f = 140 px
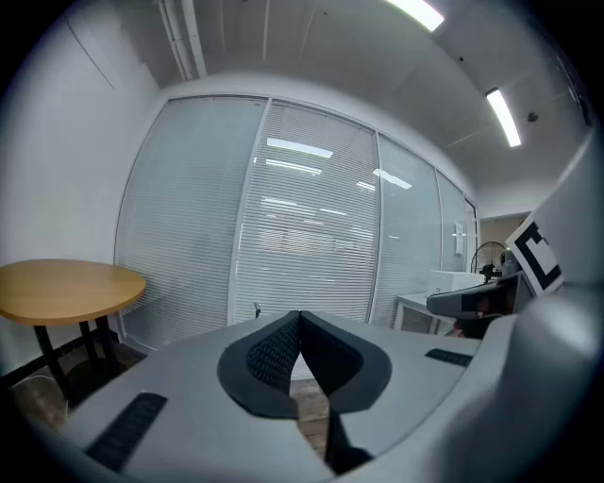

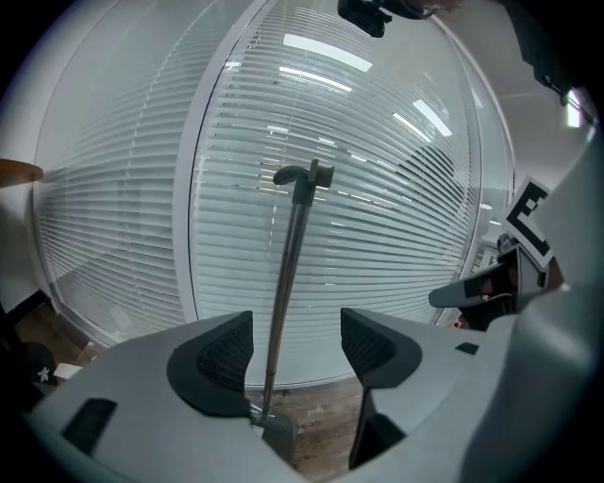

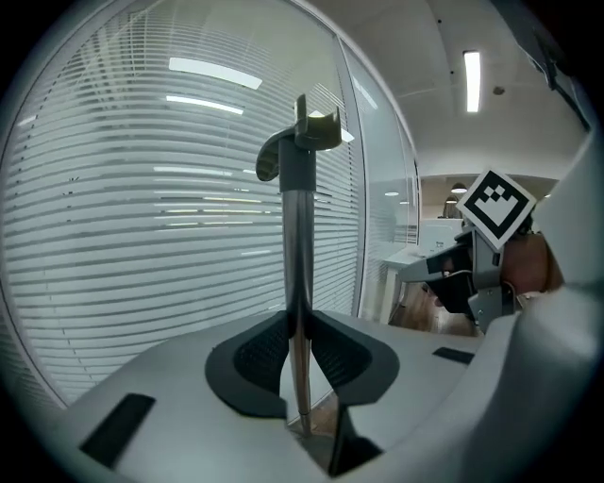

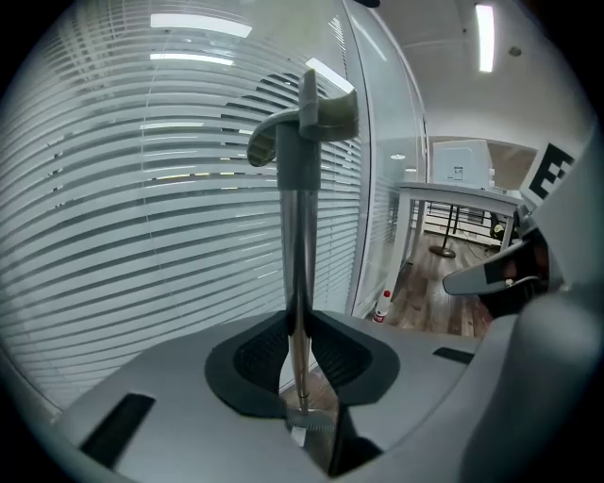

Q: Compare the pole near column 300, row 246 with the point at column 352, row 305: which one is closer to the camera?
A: Between the point at column 352, row 305 and the pole near column 300, row 246, the nearer to the camera turns out to be the pole near column 300, row 246.
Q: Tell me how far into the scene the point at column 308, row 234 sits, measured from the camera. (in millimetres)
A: The point at column 308, row 234 has a depth from the camera of 82 mm.
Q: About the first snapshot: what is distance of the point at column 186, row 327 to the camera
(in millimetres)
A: The point at column 186, row 327 appears at a camera distance of 630 mm.
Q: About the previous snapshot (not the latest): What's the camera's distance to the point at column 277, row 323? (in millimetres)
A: From the lens, the point at column 277, row 323 is about 85 mm away.
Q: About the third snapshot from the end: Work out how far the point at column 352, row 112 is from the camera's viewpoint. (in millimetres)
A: The camera sees the point at column 352, row 112 at a depth of 216 mm.
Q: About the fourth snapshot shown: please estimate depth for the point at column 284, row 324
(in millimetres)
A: Relative to the camera, the point at column 284, row 324 sits at a depth of 93 mm.
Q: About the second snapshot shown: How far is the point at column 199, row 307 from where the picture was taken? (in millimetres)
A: The camera is separated from the point at column 199, row 307 by 262 mm.
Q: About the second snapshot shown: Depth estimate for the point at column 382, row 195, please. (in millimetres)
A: The camera is separated from the point at column 382, row 195 by 287 mm.
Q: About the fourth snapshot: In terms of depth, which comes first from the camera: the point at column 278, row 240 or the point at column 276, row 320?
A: For the point at column 278, row 240 versus the point at column 276, row 320, closer to the camera is the point at column 276, row 320.
